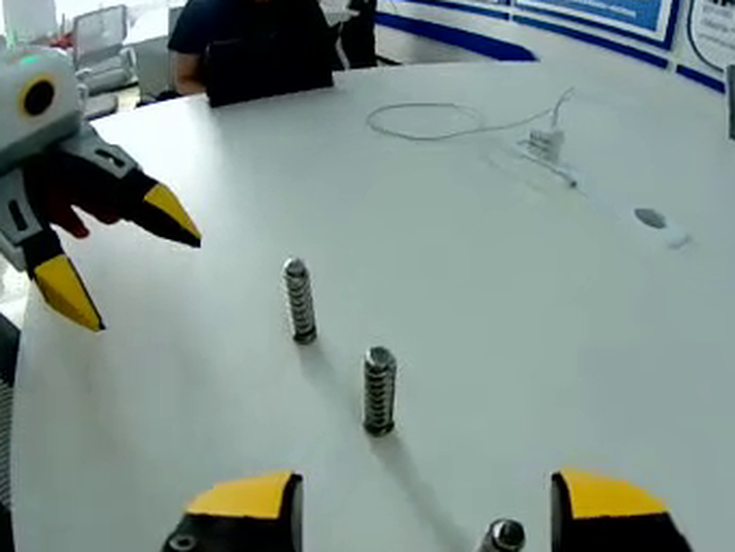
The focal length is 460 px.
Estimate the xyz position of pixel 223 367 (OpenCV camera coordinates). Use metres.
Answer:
(-0.091, 0.057, 0.271)

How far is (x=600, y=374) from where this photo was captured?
25.9 centimetres

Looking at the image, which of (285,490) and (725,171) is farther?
(725,171)

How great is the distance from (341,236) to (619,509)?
330 mm

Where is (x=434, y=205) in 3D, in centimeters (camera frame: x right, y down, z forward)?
(6.3, -6.7, 42.6)

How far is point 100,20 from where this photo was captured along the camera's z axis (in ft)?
7.962

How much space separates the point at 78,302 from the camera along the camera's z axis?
0.663ft

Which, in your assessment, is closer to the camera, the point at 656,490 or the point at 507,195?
the point at 656,490

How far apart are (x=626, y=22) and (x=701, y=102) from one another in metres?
0.590

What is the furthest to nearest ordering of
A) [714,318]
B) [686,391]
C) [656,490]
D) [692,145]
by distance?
[692,145], [714,318], [686,391], [656,490]

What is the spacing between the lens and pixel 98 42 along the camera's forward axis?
2.478 metres

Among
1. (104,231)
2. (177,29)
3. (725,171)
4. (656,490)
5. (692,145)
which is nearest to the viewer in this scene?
(656,490)

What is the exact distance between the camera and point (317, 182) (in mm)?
468

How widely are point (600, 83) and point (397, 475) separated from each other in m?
1.087

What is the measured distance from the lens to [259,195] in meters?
0.447

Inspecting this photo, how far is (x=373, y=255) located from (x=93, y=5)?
4.432m

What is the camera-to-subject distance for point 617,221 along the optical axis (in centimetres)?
41.2

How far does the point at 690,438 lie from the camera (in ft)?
0.692

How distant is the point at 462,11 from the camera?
292.0cm

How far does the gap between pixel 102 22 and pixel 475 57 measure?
2.736m

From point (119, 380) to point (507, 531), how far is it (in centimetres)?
24.3

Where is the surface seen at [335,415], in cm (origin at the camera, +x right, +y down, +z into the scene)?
(-1.9, 7.7, 24.5)
